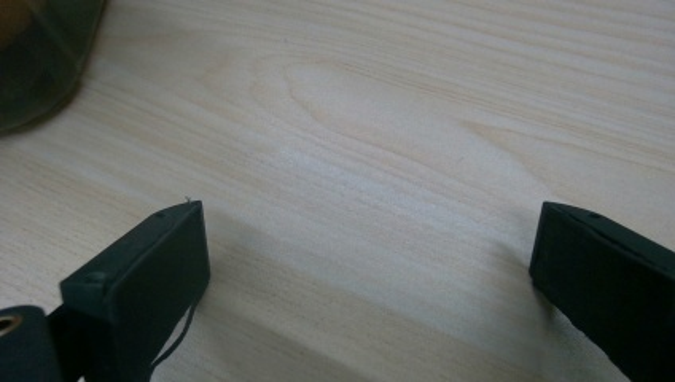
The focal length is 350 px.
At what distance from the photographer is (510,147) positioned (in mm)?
118

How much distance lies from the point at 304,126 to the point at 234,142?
0.025 m

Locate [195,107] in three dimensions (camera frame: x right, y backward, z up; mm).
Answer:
(-52, -127, 31)

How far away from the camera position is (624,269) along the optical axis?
6.2 centimetres

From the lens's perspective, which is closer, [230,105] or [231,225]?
[231,225]

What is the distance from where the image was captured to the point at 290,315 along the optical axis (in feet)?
0.308

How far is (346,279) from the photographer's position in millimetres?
98

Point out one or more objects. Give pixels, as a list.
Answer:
- clear box (40, 54)

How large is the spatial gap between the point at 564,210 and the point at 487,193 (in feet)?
0.113

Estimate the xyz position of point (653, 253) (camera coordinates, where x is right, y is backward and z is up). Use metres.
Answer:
(0.056, -0.061, -0.011)

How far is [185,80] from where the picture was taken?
13.4 cm

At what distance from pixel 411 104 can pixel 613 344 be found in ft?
0.297

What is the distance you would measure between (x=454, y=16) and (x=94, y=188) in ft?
0.506

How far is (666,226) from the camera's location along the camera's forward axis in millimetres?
104

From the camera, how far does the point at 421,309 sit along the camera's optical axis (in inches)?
3.71

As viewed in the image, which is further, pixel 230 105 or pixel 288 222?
pixel 230 105

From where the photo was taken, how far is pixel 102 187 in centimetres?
11.2
